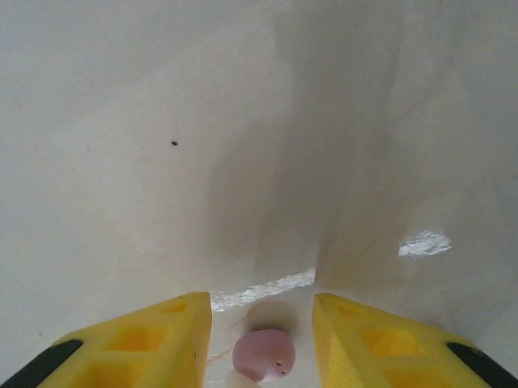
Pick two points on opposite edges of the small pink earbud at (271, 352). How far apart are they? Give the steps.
Real size ≈ 2.2 cm
Edge pixels: (232, 362), (294, 347)
Apparent size = √((294 - 232)² + (362 - 347)²) = 64 px
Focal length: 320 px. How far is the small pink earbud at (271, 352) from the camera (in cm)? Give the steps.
Depth = focal length · real size / apparent size = 320 · 2.2 / 64 = 11.0 cm
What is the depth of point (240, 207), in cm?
9.3
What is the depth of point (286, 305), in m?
0.104
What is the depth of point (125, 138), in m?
0.091
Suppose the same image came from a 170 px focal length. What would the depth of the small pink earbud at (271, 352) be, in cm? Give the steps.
Depth = focal length · real size / apparent size = 170 · 2.2 / 64 = 5.8 cm
